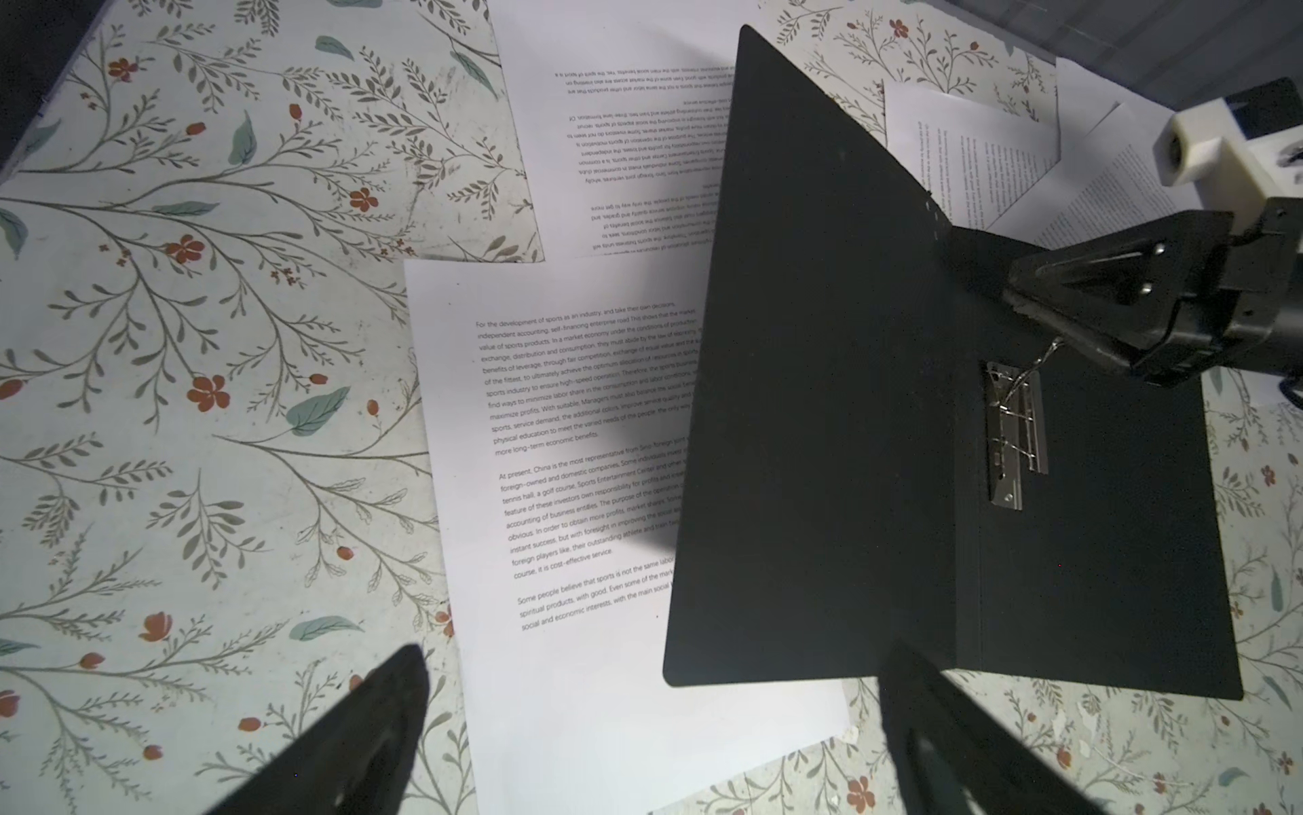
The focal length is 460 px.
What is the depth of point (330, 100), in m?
0.277
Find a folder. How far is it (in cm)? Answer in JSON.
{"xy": [852, 541], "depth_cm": 24.0}
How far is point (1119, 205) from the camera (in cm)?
41.7
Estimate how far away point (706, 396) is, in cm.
18.9
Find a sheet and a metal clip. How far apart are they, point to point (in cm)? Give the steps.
Sheet: at (974, 151), depth ≈ 39.0 cm
Metal clip: at (1015, 411), depth ≈ 34.2 cm
Offset across the image ≈ 20.8 cm
Depth offset = 39.0 − 34.2 = 4.8 cm
Straight-line distance = √(offset across the image² + depth offset²) = √(20.8² + 4.8²) = 21.3 cm
